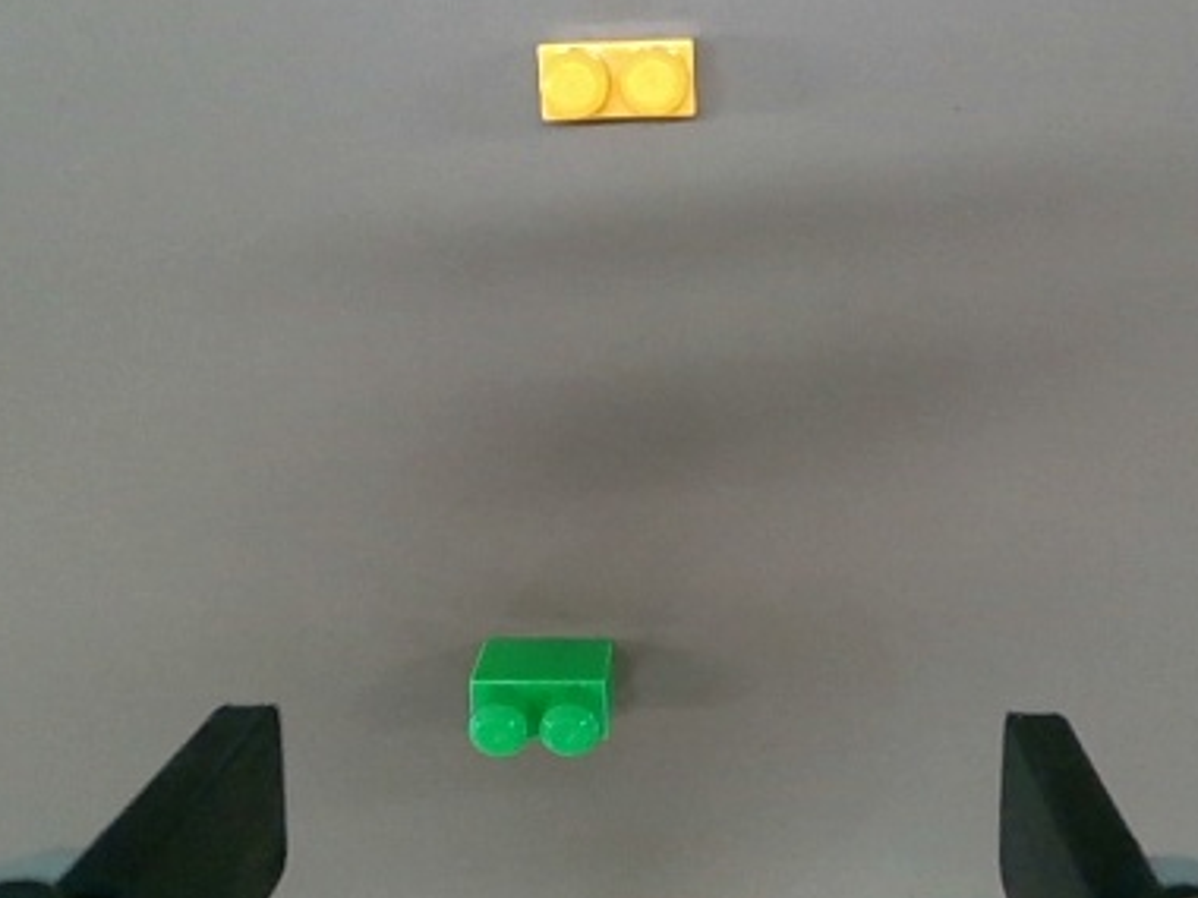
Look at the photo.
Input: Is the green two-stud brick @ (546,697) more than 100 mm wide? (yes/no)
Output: no
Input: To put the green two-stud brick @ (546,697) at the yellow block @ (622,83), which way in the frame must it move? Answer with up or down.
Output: up
